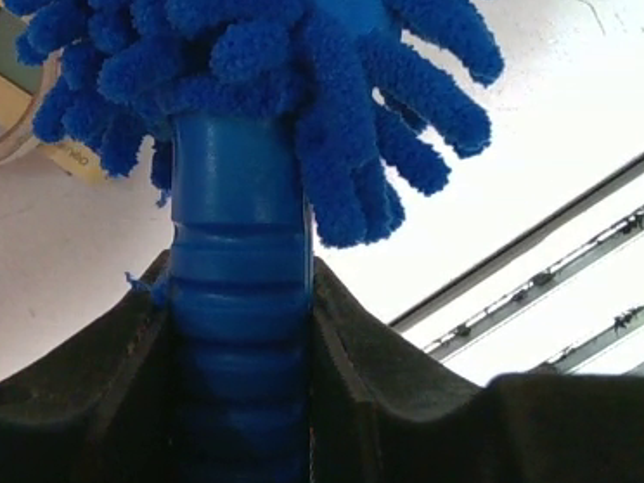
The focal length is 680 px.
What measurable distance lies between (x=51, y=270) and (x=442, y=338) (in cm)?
16.1

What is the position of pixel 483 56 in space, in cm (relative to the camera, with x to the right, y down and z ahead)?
(2.6, -3.0, 11.1)

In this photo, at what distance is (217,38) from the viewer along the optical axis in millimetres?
103

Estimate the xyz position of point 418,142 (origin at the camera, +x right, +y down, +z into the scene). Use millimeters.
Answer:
(16, -17, 116)

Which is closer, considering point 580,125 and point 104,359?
point 104,359

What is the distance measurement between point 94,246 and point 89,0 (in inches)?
7.23

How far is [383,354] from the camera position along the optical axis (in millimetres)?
94

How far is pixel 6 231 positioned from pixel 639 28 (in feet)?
0.837

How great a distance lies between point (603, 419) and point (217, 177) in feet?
0.274

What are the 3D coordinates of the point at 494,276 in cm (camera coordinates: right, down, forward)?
(6.4, 1.3, 26.8)

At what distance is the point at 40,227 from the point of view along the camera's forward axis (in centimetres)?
27.2

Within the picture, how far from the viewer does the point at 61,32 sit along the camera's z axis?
0.106 metres

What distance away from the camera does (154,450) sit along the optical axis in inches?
3.87

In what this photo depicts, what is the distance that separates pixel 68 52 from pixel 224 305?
0.050m

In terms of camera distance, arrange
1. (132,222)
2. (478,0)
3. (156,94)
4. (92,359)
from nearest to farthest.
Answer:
(92,359), (156,94), (478,0), (132,222)

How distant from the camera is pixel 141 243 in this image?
0.271m

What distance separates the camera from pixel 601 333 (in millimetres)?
271

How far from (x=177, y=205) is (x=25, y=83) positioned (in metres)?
0.166

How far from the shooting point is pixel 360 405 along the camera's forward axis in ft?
0.234

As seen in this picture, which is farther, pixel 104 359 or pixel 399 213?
pixel 399 213

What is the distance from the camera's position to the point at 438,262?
0.267 m

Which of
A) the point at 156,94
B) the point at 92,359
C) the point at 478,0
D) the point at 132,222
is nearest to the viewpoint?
the point at 92,359

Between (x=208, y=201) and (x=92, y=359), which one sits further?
(x=208, y=201)
